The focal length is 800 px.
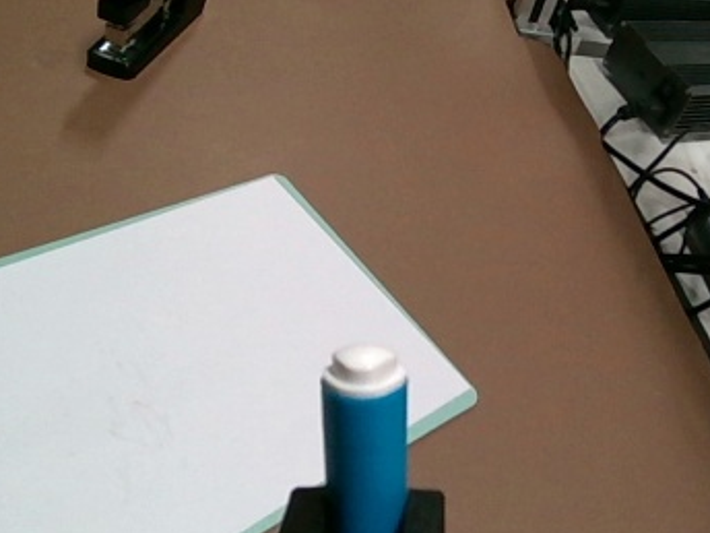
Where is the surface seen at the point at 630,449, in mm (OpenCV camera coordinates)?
(165, 109, 466)

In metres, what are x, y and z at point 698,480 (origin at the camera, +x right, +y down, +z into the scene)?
(0.204, 0.127, 0.459)

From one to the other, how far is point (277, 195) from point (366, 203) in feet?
0.207

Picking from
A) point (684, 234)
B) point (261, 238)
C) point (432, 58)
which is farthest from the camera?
point (432, 58)

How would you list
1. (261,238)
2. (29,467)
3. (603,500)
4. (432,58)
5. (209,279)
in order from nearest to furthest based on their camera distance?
1. (29,467)
2. (603,500)
3. (209,279)
4. (261,238)
5. (432,58)

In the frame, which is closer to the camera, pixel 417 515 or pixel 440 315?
pixel 417 515

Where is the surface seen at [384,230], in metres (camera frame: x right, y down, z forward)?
(0.022, -0.025, 0.557)

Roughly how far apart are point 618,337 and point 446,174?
0.597 feet

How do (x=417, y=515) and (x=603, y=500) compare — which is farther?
(x=603, y=500)

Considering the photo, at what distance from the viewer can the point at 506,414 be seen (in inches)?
18.41

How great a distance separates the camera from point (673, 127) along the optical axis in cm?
71.1

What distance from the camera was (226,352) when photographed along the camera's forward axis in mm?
461

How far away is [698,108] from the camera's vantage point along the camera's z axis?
70.5 centimetres

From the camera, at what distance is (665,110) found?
0.711 meters

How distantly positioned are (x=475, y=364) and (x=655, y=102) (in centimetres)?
37.7

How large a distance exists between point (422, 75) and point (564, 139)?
0.138 metres

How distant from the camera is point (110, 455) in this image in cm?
40.5

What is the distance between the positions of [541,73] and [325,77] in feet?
0.722

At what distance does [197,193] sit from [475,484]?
267mm

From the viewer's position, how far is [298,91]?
25.70 inches

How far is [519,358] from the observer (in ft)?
1.636

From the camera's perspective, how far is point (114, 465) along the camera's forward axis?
402 mm

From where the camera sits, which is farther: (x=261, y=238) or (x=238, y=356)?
(x=261, y=238)
